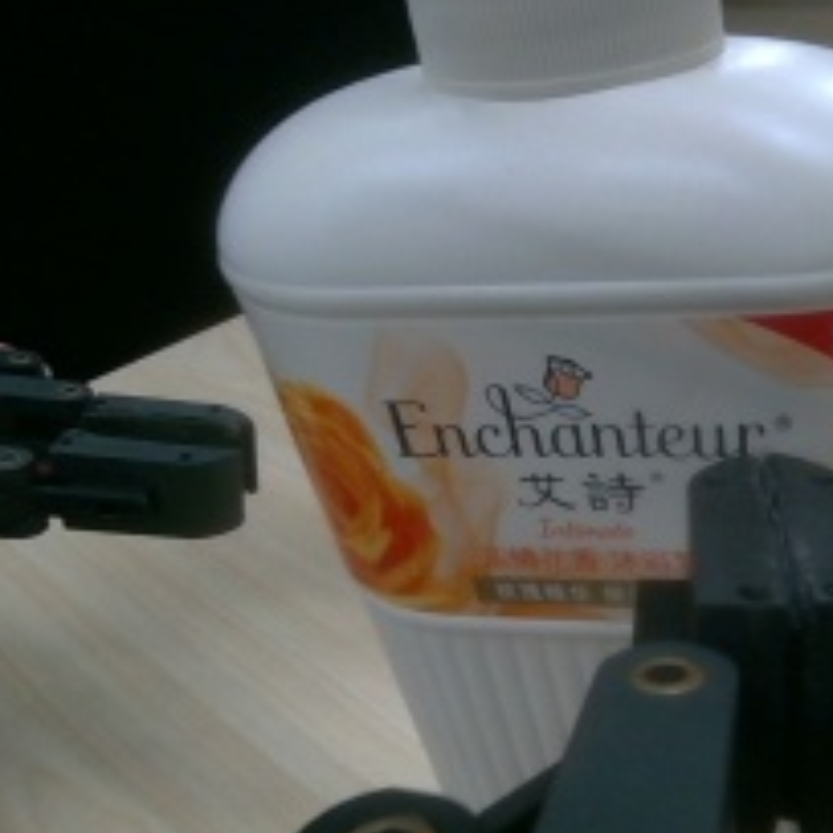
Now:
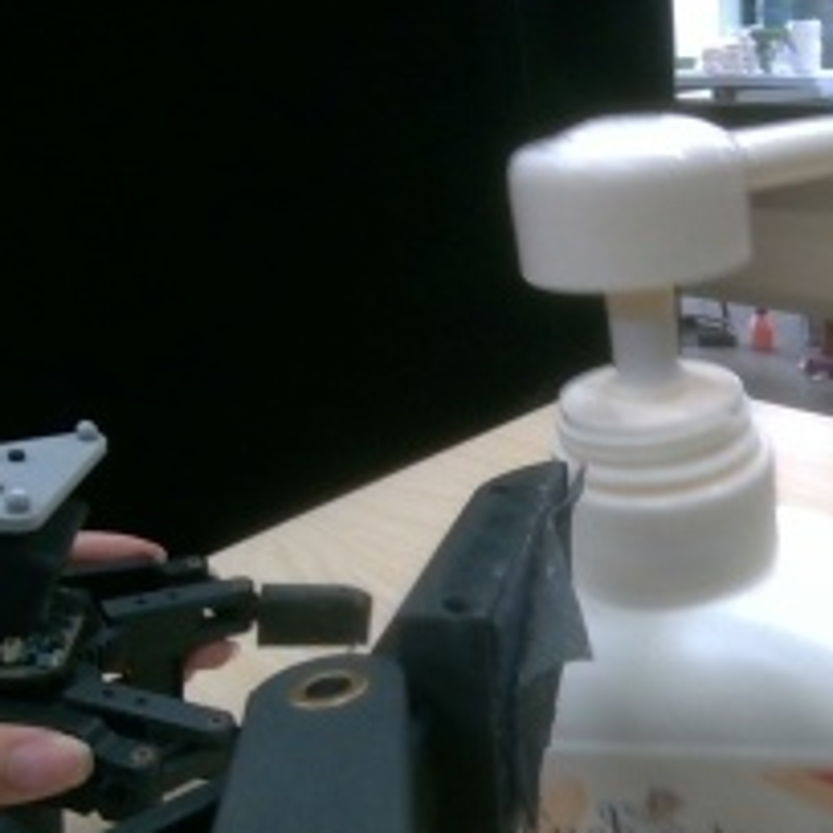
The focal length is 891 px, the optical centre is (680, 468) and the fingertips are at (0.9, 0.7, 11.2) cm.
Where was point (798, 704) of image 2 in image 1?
[729, 209]
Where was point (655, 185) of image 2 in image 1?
out of view
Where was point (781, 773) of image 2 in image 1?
[714, 322]
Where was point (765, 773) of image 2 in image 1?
[692, 323]
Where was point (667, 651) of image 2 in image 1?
[549, 147]
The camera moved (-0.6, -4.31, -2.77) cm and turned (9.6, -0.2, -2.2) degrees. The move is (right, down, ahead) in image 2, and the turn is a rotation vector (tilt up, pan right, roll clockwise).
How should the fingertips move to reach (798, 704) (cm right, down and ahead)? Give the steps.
Same point in image 1: (729, 209)
Lens distortion: small
With the camera's turn undone = (729, 209) rotated by (-9.6, 0.2, 2.2) degrees = (737, 367)
Disparity in y = 367 - 704 = -337 px
Pixels from centre = 367 - 468 = -101 px
Depth = (focal length * move down - pixels from centre * move ahead) / disparity = (891 * (-4.31) - (-101) * (-2.77)) / (-337) = (-3840.21 - 279.77) / (-337) = -4119.98 / (-337) = 12.2 cm
Right of the camera = (x - centre x) * depth / focal length = (798 - 680) * 12.2 / 891 = 1.6 cm
Down from the camera = (y - centre y) * depth / focal length = (704 - 468) * 12.2 / 891 = 3.2 cm
From the fingertips = (right, down, depth) - fingertips = (1.6, 3.2, 12.2) - (0.9, 0.7, 11.2) = (0.7, 2.5, 1.0) cm
Between the fingers? no
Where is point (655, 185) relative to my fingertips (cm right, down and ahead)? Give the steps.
Same point in image 1: out of view, so can't triangulate
Depth by eye: about 11.0 cm
Right of the camera = (x - centre x) * depth / focal length = (655 - 680) * 11.0 / 891 = -0.3 cm
Down from the camera = (y - centre y) * depth / focal length = (185 - 468) * 11.0 / 891 = -3.5 cm
From the fingertips = (right, down, depth) - fingertips = (-0.3, -3.5, 11.0) - (0.9, 0.7, 11.2) = (-1.2, -4.2, -0.2) cm
Between the fingers? no
